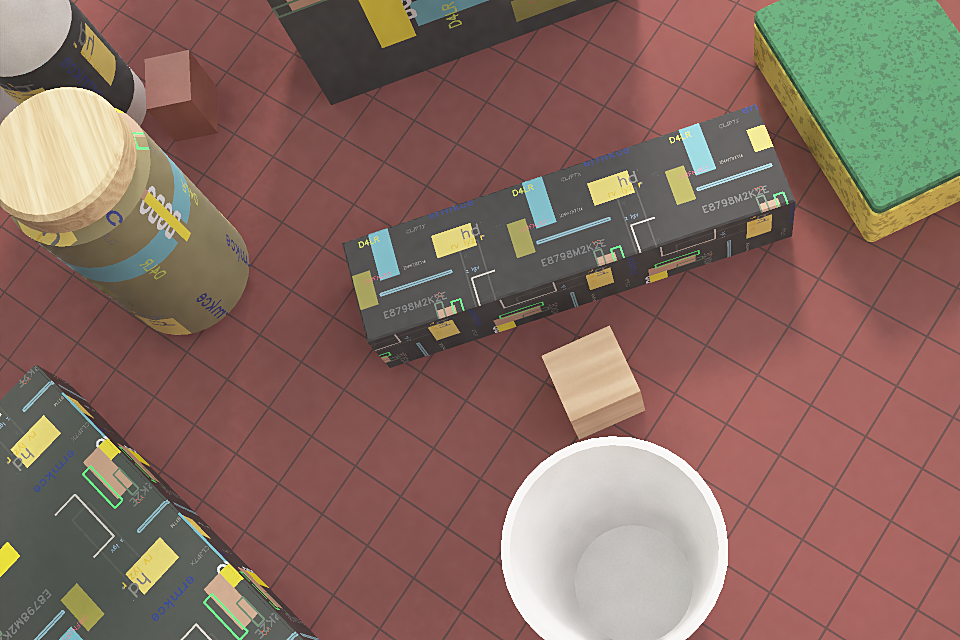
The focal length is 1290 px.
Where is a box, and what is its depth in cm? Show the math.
Position in the image: (571, 237)
Edges: (359, 308), (781, 167)
Apparent span = √((781 - 359)² + (308 - 167)²) = 445 px
Physical span ≈ 18.4 cm
Depth = focal length · physical span / apparent span = 1290 · 18.4 / 445 = 53.3 cm
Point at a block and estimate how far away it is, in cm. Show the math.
Position in the image: (181, 96)
Edges: (172, 53), (189, 138)
Apparent span = √((189 - 172)² + (138 - 53)²) = 87 px
Physical span ≈ 4.2 cm
Depth = focal length · physical span / apparent span = 1290 · 4.2 / 87 = 62.3 cm
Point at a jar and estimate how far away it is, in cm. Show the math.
Position in the image: (119, 211)
Edges: (67, 265), (171, 161)
Apparent span = √((171 - 67)² + (265 - 161)²) = 147 px
Physical span ≈ 5.8 cm
Depth = focal length · physical span / apparent span = 1290 · 5.8 / 147 = 50.9 cm
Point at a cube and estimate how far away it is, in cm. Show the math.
Position in the image: (594, 382)
Edges: (576, 340), (613, 424)
Apparent span = √((613 - 576)² + (424 - 340)²) = 92 px
Physical span ≈ 4.0 cm
Depth = focal length · physical span / apparent span = 1290 · 4.0 / 92 = 56.1 cm
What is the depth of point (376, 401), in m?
0.567
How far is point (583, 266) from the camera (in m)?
0.528
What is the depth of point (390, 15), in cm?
56.8
